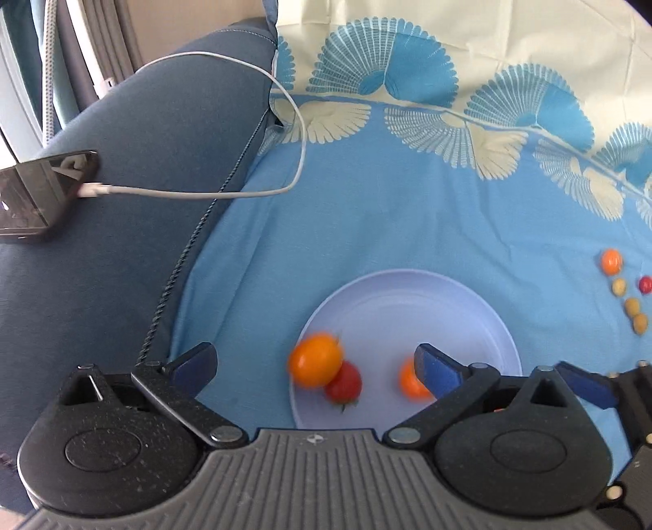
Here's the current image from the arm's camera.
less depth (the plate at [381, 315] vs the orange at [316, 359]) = The orange.
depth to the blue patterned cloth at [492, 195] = 35.9 centimeters.
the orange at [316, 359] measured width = 4.0 centimeters.
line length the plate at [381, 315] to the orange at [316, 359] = 8.7 centimeters.
